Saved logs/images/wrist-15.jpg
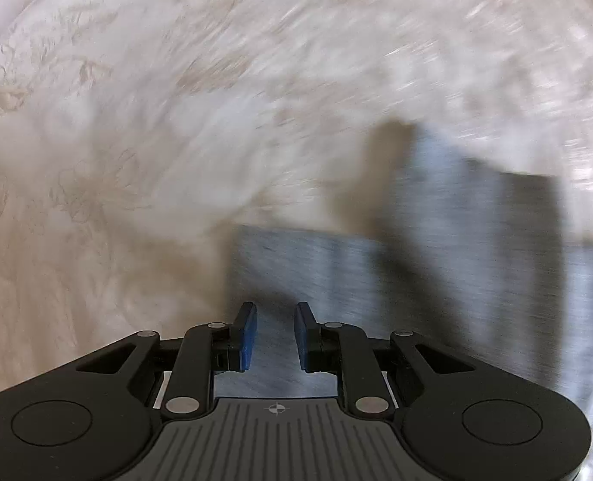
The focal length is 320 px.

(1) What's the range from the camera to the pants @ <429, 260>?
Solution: Somewhere near 16.2 centimeters.
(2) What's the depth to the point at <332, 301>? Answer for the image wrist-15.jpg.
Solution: 15.8 centimeters, roughly.
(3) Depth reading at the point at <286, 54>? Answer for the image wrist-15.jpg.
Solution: 22.1 centimeters.
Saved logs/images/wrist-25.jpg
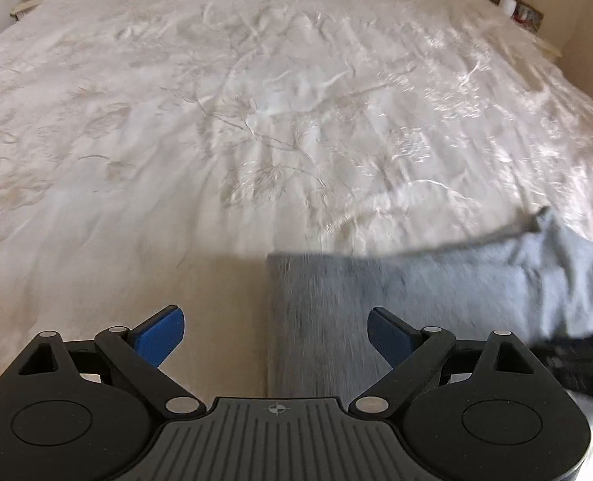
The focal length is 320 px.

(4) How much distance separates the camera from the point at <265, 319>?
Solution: Somewhere near 19.8 centimeters.
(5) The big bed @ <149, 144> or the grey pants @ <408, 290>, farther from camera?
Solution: My answer is the big bed.
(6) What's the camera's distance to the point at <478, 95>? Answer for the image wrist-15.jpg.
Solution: I'd say 21.3 centimeters.
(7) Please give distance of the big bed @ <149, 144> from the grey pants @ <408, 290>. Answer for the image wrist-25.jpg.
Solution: approx 25.6 centimeters
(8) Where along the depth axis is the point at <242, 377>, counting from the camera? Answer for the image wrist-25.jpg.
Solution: 17.7 centimeters.
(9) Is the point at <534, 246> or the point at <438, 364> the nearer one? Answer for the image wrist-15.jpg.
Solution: The point at <438, 364> is the nearer one.
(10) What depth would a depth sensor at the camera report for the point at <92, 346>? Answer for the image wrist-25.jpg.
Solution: Approximately 8.2 centimeters.
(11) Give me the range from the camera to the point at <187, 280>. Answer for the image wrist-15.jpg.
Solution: Approximately 17.2 centimeters.
